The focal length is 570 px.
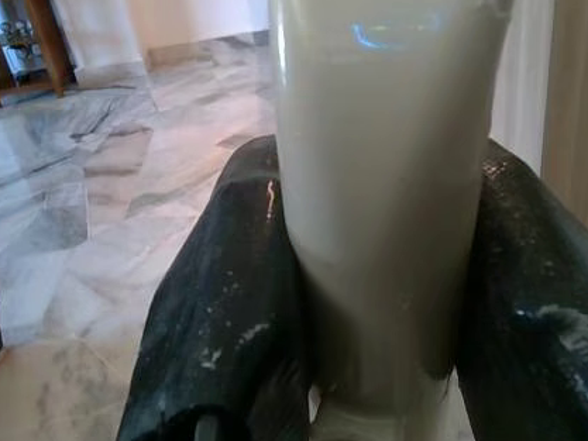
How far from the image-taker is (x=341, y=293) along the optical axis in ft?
0.208

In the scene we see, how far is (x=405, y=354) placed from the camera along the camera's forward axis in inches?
2.63

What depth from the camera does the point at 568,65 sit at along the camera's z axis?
895 mm

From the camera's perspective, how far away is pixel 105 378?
45.04 inches

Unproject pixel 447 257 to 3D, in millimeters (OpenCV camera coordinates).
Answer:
(16, 4, 61)

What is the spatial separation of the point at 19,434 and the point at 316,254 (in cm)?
117.4

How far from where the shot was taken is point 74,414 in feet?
3.537

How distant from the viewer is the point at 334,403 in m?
0.073

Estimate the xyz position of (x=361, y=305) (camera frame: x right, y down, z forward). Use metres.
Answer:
(0.007, 0.009, 0.063)

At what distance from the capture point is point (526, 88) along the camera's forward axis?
1.020 metres

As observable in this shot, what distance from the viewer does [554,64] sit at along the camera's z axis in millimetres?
898

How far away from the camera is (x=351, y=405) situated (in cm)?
7.3

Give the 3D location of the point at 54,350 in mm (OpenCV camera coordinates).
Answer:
(-504, 270, 1232)
